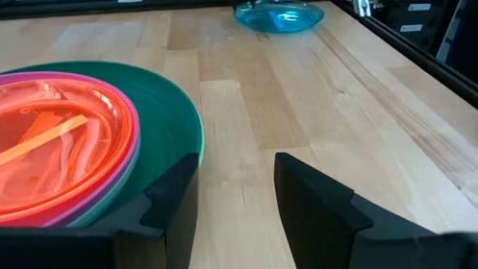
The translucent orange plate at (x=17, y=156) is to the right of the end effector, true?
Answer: No.
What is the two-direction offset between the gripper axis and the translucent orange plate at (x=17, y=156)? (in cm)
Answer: 14.6 left; 5.1 down
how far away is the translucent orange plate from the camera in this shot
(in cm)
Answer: 22.3
